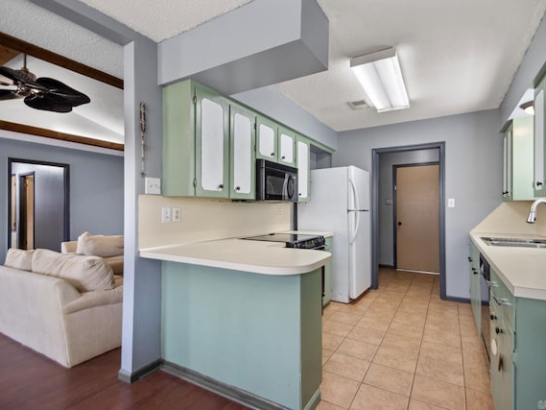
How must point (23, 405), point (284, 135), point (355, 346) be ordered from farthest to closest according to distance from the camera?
point (284, 135)
point (355, 346)
point (23, 405)

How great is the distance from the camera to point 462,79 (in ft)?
8.68

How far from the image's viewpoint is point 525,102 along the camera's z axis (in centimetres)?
239

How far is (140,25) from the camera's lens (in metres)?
1.89

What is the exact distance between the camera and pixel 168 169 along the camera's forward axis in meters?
2.11

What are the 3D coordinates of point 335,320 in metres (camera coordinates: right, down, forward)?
(0.65, 1.20, 2.99)

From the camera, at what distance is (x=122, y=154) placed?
6.23 m

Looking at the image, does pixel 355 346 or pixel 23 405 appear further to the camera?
pixel 355 346

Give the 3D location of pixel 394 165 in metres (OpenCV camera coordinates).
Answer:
(2.30, -0.74, 5.36)

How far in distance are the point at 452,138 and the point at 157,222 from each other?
365cm

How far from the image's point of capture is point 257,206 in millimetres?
3298

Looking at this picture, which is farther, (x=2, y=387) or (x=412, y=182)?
(x=412, y=182)

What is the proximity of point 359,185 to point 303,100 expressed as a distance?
4.22 ft

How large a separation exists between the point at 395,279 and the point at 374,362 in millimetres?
2788

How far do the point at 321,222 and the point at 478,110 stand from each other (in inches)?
92.9

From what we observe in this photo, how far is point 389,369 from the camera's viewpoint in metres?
2.07

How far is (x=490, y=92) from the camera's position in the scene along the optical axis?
2.92 m

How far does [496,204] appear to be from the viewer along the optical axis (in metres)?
3.41

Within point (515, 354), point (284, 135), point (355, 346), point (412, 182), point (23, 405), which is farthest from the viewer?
point (412, 182)

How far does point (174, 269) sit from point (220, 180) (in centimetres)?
75

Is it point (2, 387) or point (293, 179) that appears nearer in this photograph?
point (2, 387)

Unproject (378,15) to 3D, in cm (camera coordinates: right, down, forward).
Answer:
(67, -120, 180)

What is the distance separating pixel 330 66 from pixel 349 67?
17 cm
